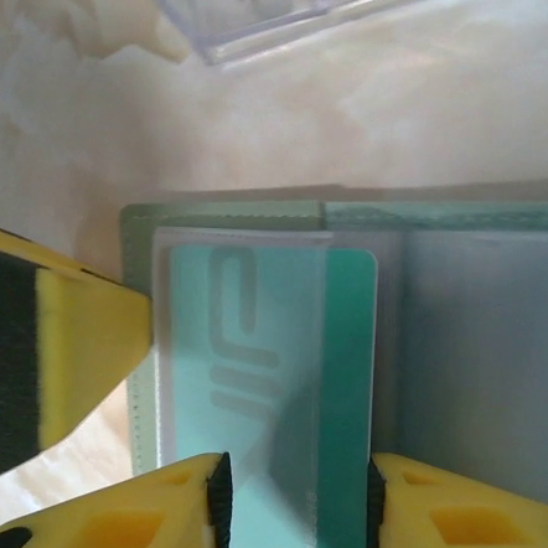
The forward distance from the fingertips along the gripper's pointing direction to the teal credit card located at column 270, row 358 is 14 millimeters.
